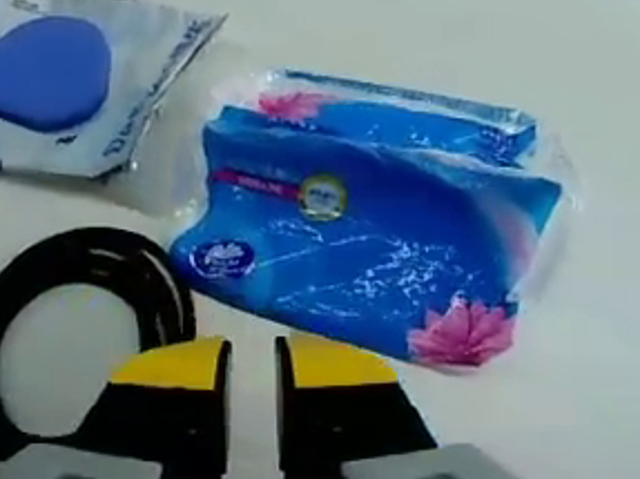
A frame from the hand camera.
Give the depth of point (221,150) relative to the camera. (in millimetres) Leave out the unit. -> 166
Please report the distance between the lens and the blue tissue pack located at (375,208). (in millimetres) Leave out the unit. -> 174
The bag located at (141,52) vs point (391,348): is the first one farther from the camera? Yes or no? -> Yes.
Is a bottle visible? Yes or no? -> No.
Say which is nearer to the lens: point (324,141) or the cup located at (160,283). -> Not visible.
